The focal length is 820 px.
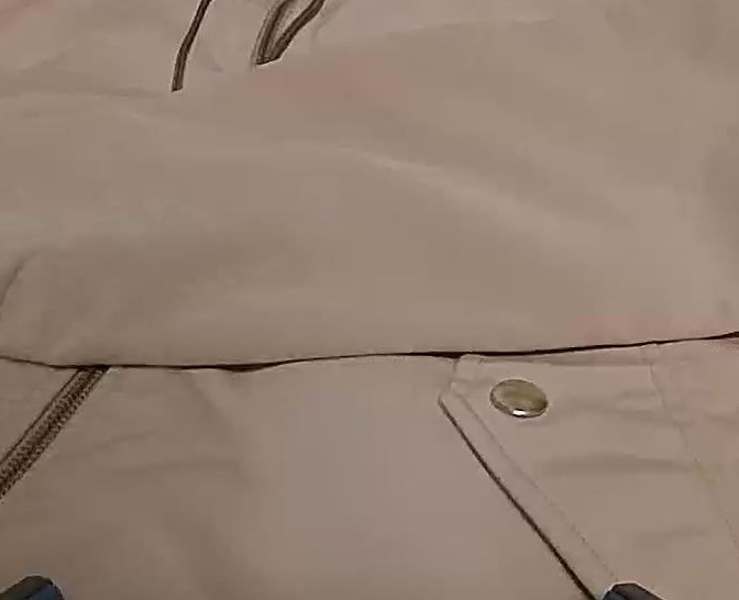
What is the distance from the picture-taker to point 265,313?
0.251m

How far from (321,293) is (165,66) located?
191 millimetres

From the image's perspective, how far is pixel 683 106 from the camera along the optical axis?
32.2 centimetres

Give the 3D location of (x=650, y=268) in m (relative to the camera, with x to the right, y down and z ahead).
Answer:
(0.093, -0.012, 0.263)

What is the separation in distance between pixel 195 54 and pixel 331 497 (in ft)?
0.910

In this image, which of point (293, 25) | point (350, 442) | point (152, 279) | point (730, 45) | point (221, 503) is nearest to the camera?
point (221, 503)

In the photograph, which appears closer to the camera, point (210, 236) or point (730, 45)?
point (210, 236)

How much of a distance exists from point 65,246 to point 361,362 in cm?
12.6

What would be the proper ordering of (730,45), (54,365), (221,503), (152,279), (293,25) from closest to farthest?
(221,503), (54,365), (152,279), (730,45), (293,25)

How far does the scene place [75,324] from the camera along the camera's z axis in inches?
9.72

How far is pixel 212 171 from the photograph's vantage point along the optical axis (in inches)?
12.73

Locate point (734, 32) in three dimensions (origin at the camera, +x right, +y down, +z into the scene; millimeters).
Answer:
(168, -127, 341)

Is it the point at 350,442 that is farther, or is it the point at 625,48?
the point at 625,48

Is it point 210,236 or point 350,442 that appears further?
point 210,236

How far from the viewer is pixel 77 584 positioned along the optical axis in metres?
0.148

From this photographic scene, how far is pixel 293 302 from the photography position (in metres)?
0.256

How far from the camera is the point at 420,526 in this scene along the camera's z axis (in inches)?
6.92

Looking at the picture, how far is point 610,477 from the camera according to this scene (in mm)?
187

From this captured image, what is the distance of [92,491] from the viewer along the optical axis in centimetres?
17.7

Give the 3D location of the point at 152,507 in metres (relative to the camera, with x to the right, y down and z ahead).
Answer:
(-0.048, 0.046, 0.174)

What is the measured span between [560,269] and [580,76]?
0.426ft

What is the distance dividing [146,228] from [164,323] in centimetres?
6.1

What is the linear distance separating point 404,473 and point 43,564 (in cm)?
8.5
